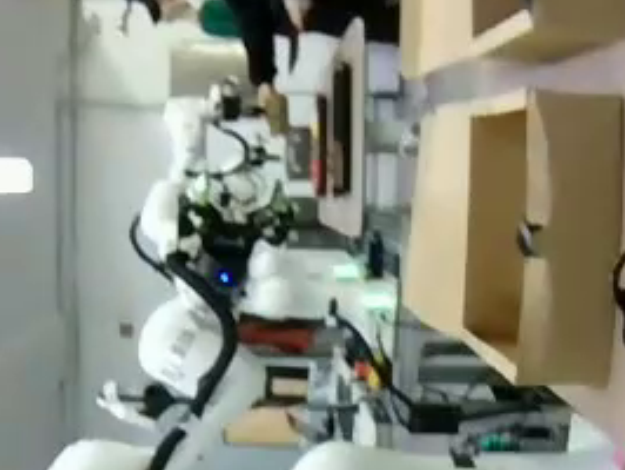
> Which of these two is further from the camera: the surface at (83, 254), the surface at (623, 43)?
surface at (83, 254)
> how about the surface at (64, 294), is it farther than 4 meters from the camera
yes
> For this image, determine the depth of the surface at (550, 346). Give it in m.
0.69
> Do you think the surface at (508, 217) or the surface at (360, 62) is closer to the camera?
surface at (508, 217)
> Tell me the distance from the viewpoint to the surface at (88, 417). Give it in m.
6.17
